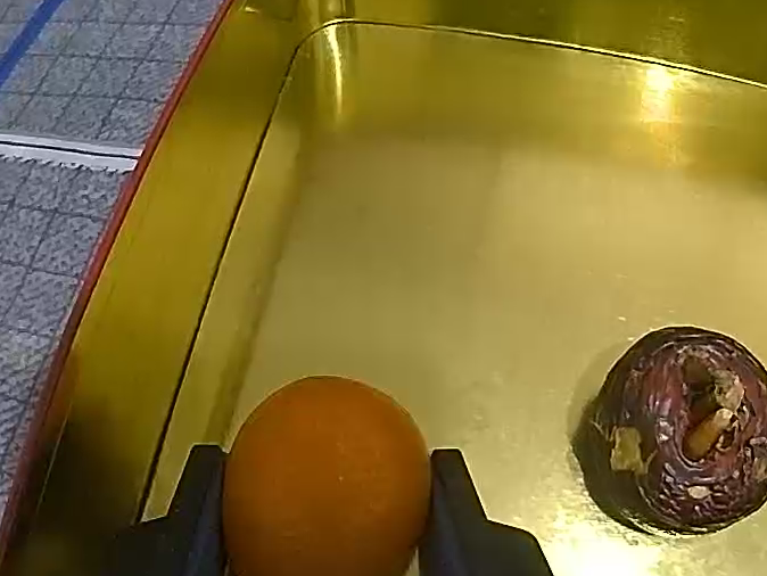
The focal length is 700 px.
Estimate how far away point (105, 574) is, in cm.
8.3
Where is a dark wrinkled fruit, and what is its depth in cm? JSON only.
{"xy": [682, 441], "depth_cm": 10.8}
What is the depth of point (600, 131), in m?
0.169
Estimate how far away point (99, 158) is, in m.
0.183
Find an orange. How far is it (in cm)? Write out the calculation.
Pixel: (328, 471)
Endpoints: (223, 495), (429, 495)
Size in the image = 429 - 223 = 206 px
Physical size: about 3.2 cm
Depth = focal length * physical size / size in the image = 700 * 3.2 / 206 = 10.9 cm
